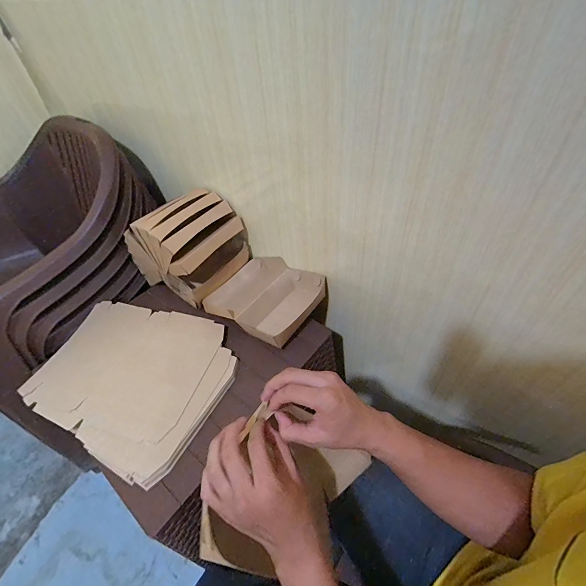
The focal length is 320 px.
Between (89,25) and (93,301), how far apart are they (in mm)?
581

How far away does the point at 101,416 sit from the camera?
571mm

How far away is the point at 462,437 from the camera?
2.377 ft

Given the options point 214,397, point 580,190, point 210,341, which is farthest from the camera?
point 210,341

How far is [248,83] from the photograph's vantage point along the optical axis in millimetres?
514

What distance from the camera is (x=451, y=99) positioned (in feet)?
1.167

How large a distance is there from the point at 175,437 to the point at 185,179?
0.578 metres

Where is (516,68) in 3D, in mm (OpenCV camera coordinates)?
(217, -218, 316)

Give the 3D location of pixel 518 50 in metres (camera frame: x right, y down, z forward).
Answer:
(0.214, -0.230, 0.308)

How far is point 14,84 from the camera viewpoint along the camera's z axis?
0.978 meters

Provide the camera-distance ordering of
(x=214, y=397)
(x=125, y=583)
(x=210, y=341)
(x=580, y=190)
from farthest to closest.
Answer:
(x=125, y=583)
(x=210, y=341)
(x=214, y=397)
(x=580, y=190)

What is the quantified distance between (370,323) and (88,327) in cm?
61.1

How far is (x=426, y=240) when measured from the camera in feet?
1.589

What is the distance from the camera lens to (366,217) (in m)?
0.524

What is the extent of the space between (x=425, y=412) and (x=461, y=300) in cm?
36.6

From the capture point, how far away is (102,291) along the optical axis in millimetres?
769

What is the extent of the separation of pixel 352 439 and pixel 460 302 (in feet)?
0.929

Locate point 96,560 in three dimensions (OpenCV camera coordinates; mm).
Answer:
(-559, 761, 922)

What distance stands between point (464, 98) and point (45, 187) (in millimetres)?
1140

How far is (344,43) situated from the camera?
39.2 cm

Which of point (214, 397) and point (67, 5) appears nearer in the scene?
point (214, 397)

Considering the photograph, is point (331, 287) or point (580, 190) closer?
point (580, 190)

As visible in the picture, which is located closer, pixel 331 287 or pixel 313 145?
pixel 313 145
